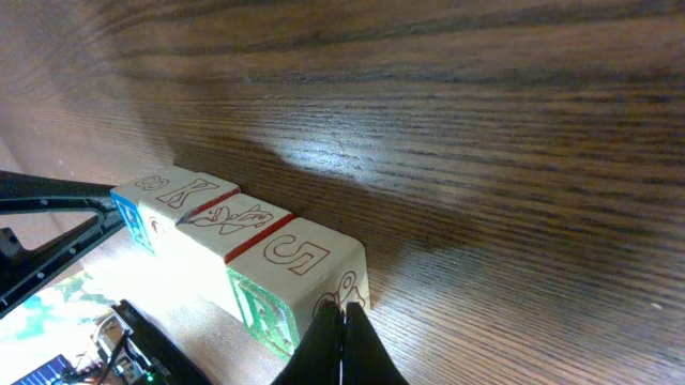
<question>The gripper needs to line up with the faintly marked block at (301,268); what side-to-side move does that take?</question>
<answer>1.0 centimeters to the left</answer>
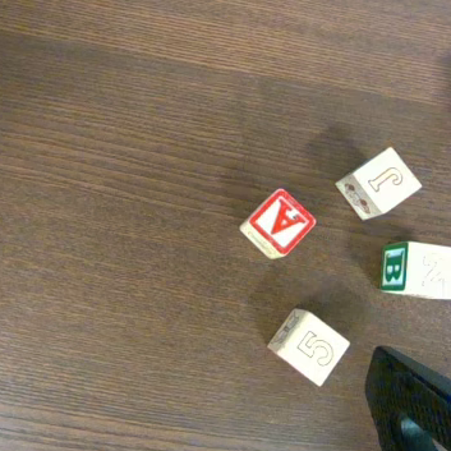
<question>The gripper needs to line up with the pale block at (281,222); what side-to-side move does that take?</question>
<answer>6.7 centimeters to the right</answer>
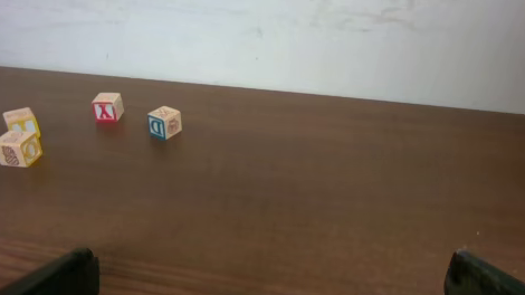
<question>The gripper needs to line up with the faintly marked block at (19,151); what side-to-side move does that take?</question>
<answer>27.4 centimeters to the left</answer>
